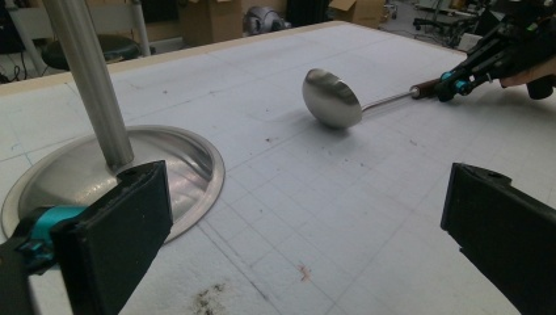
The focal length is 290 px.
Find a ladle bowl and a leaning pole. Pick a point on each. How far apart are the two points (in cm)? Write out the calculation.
Ladle bowl: pixel (332, 99), depth ≈ 26.6 cm
Leaning pole: pixel (92, 84), depth ≈ 17.2 cm
Difference in the image plane ≈ 16.4 cm
Depth difference = 26.6 − 17.2 = 9.4 cm
Straight-line distance = √(difference in the image plane² + depth difference²) = √(16.4² + 9.4²) = 18.9 cm
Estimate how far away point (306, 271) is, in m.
0.170
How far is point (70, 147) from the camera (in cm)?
23.8
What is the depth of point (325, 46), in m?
0.569
